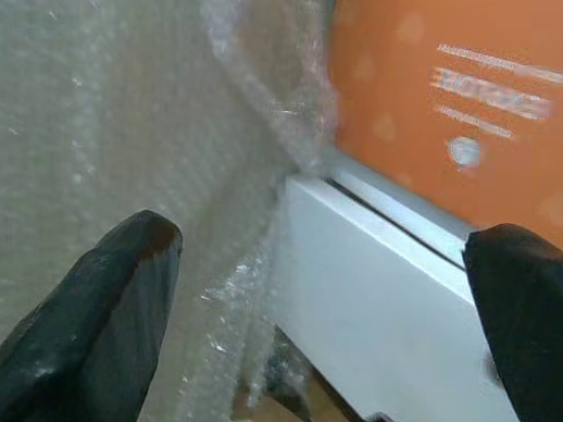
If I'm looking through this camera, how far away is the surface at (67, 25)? 0.189 m or so.
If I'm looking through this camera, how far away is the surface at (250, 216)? 0.346 m or so.
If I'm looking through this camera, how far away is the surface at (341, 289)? 0.335 m or so.
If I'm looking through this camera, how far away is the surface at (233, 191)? 0.320 m or so.
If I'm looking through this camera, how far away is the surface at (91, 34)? 0.194 m or so.
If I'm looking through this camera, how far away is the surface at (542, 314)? 0.071 m or so.
